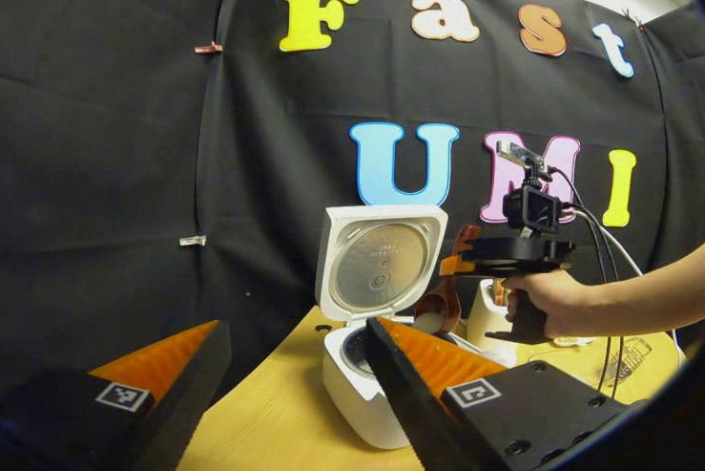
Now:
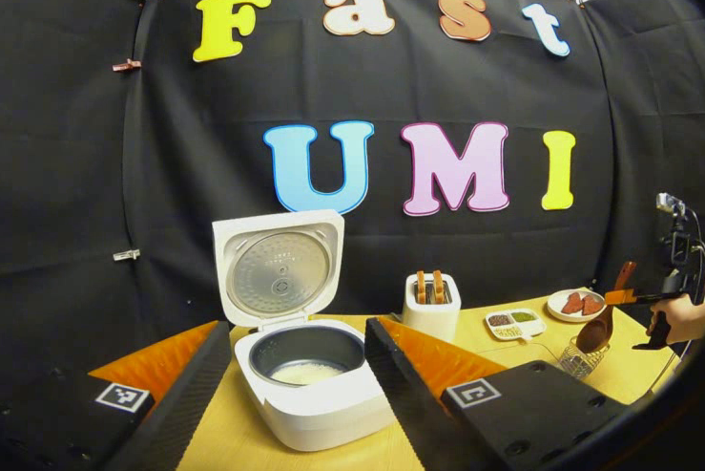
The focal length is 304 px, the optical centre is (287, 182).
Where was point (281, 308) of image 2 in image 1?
[373, 302]
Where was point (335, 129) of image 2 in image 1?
[421, 130]
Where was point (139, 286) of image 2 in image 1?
[200, 273]
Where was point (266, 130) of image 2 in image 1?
[353, 125]
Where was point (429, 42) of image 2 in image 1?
[511, 53]
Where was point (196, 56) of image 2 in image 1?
[282, 46]
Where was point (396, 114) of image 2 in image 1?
[479, 120]
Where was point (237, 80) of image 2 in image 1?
[323, 73]
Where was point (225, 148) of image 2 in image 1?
[310, 140]
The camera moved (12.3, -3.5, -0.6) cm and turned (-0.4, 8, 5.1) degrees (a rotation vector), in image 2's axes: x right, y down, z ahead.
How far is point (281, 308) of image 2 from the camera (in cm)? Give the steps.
Match in image 1: (373, 302)
Lens distortion: too large to triangulate
Depth ≈ 56.8 cm
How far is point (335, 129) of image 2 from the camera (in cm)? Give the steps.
Match in image 1: (421, 130)
Lens distortion: too large to triangulate
Depth ≈ 89.8 cm
